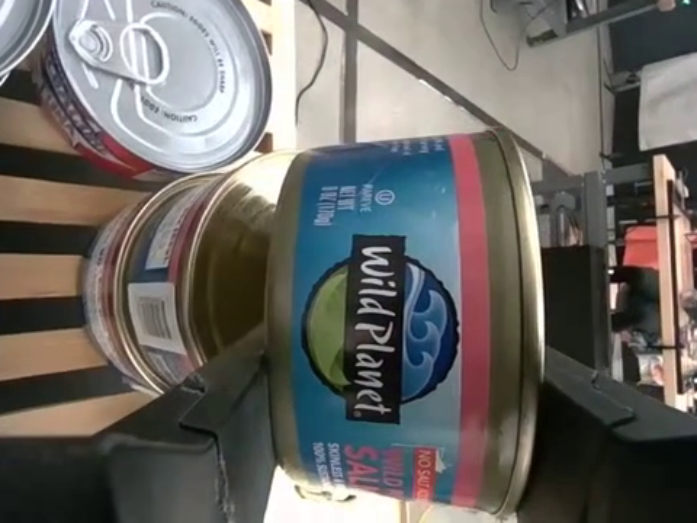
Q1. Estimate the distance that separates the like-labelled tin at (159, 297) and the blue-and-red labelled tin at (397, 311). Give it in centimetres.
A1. 7.6 cm

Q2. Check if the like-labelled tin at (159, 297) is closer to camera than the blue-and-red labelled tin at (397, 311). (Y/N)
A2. N

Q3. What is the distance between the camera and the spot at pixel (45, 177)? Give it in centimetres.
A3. 16.6 cm

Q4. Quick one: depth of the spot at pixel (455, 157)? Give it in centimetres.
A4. 8.5 cm

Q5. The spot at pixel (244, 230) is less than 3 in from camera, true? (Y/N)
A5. N

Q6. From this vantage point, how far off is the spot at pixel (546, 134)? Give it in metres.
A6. 3.347 m

